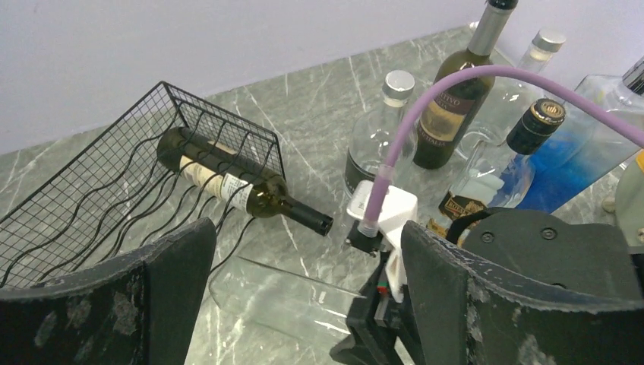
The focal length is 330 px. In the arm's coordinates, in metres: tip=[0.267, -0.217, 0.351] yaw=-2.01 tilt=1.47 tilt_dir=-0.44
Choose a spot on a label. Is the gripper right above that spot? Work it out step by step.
Label: pixel (448, 109)
Where the gripper would land: (304, 338)
Offset right in the image ≈ 0.187 m
Offset up in the image ≈ 0.270 m
Image right, in the arm's axes = (cos(yaw), sin(yaw)) = (cos(-2.01), sin(-2.01)) = (-0.425, -0.905)
Image up, in the arm's axes = (-sin(yaw), cos(yaw)) = (0.905, -0.425)
Move = offset right × image right + offset up × image up = 0.187 × (-0.425, -0.905) + 0.270 × (0.905, -0.425) = (0.165, -0.284) m
Goal = tip + move = (0.267, -0.217) + (0.165, -0.284) = (0.432, -0.501) m
Distance to move = √(0.165² + (-0.284)²) = 0.328 m
Lined up (within 0.02 m)? 0.328 ≥ 0.02, so no
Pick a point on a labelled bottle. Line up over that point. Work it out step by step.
Labelled bottle: pixel (374, 131)
Where the gripper would land: (304, 338)
Offset right in the image ≈ 0.079 m
Offset up in the image ≈ 0.217 m
Image right, in the arm's axes = (cos(yaw), sin(yaw)) = (cos(-2.01), sin(-2.01)) = (-0.425, -0.905)
Image up, in the arm's axes = (-sin(yaw), cos(yaw)) = (0.905, -0.425)
Move = offset right × image right + offset up × image up = 0.079 × (-0.425, -0.905) + 0.217 × (0.905, -0.425) = (0.163, -0.164) m
Goal = tip + move = (0.267, -0.217) + (0.163, -0.164) = (0.430, -0.381) m
Distance to move = √(0.163² + (-0.164)²) = 0.231 m
Lined up before moving (within 0.02 m)? 0.231 ≥ 0.02, so no
